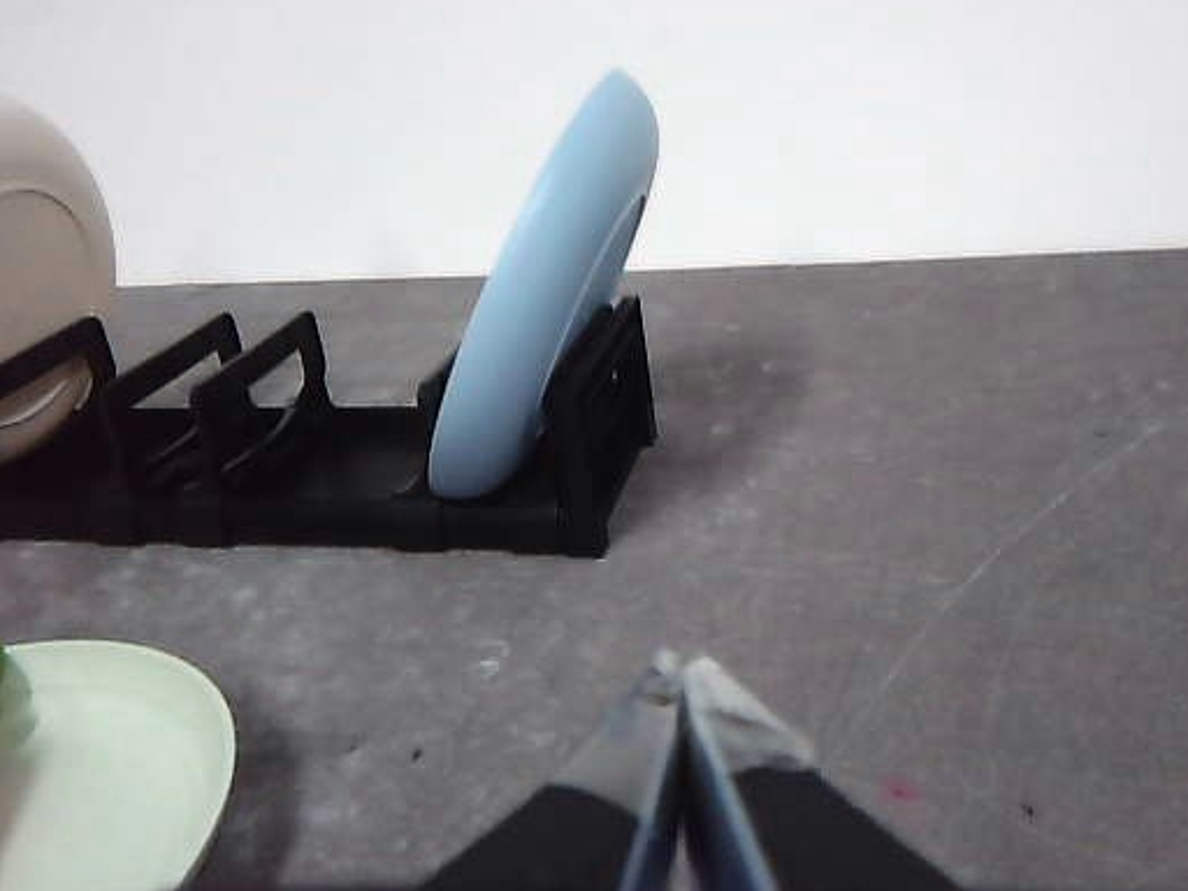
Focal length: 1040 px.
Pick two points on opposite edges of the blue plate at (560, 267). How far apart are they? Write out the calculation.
Physical span ≈ 17.9 cm
Opposite edges: (450, 497), (644, 94)
Span in the image = √((644 − 450)² + (497 − 94)²) = 447 px
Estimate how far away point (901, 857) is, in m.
0.086
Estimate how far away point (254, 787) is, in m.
0.346
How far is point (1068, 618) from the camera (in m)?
0.382
